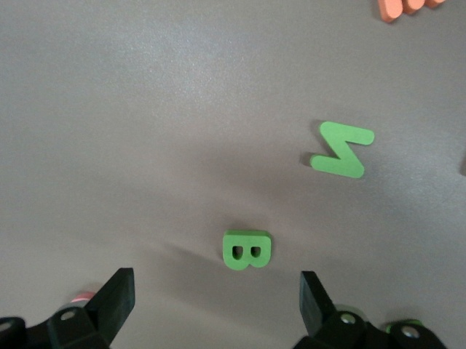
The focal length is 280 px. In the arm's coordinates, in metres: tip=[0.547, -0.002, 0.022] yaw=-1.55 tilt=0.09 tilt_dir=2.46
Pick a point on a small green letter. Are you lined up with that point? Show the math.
Small green letter: at (246, 247)
Going straight down, the gripper lands at: (222, 261)
Gap right in the image ≈ 0.016 m
Gap up in the image ≈ 0.014 m
Image right, in the arm's axes = (cos(yaw), sin(yaw)) = (cos(-1.55), sin(-1.55)) = (0.021, -1.000)
Image up, in the arm's axes = (-sin(yaw), cos(yaw)) = (1.000, 0.021)
Move = gap right × image right + gap up × image up = 0.016 × (0.021, -1.000) + 0.014 × (1.000, 0.021) = (0.014, -0.016) m
Goal = tip + move = (0.547, -0.002) + (0.014, -0.016) = (0.561, -0.018) m
Length of the move = √(0.014² + (-0.016)²) = 0.021 m
Lined up (within 0.02 m)? 0.021 ≥ 0.02, so no
